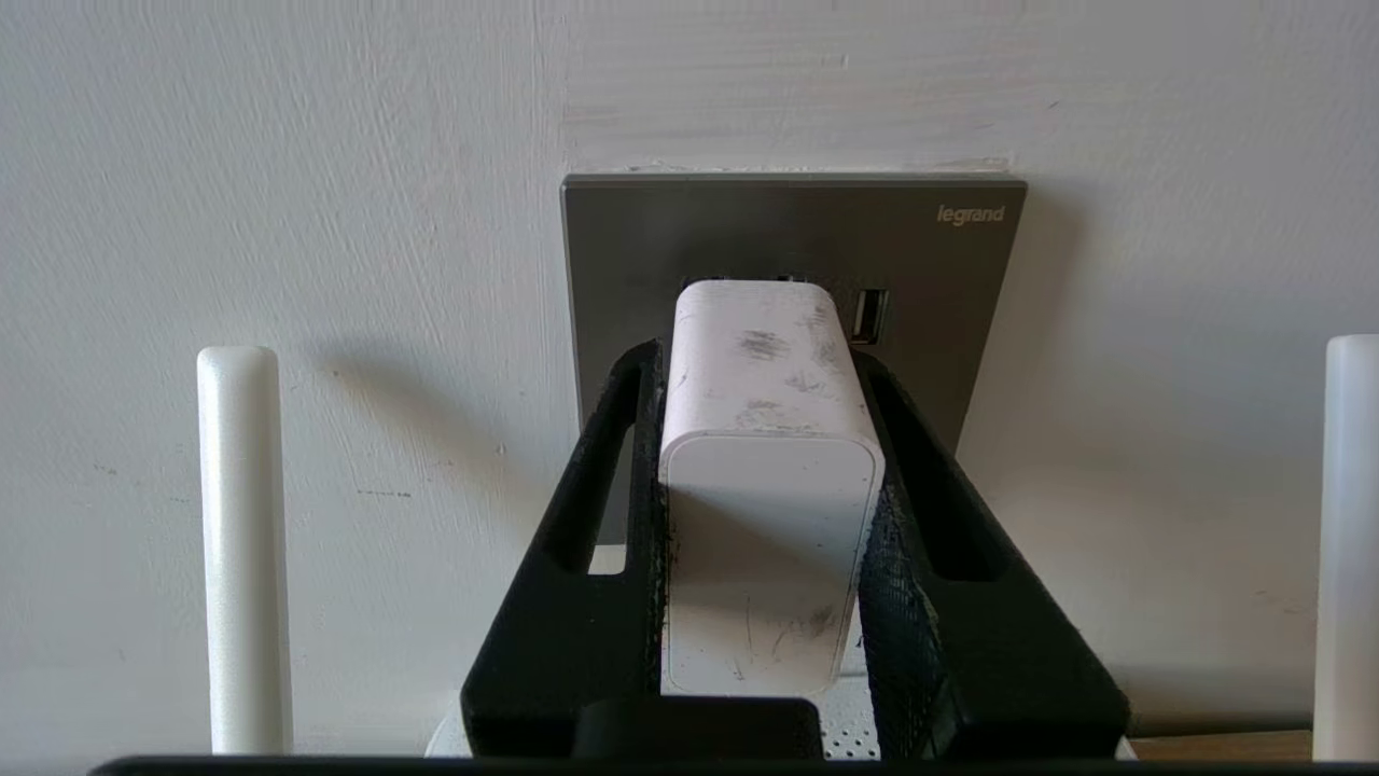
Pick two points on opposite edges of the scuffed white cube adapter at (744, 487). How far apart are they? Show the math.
Physical size ≈ 2.8 cm
Opposite edges: (665, 486), (879, 490)
Size in the image = √((879 − 665)² + (490 − 486)²) = 214 px
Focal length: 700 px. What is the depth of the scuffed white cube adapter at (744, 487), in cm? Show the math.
Depth = focal length × physical size / size in the image = 700 × 2.8 / 214 = 9.2 cm
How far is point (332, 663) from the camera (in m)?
0.196
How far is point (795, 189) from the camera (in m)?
0.128
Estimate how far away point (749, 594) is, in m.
0.103
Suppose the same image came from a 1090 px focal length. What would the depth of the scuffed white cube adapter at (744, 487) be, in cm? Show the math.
Depth = focal length × physical size / size in the image = 1090 × 2.8 / 214 = 14.3 cm
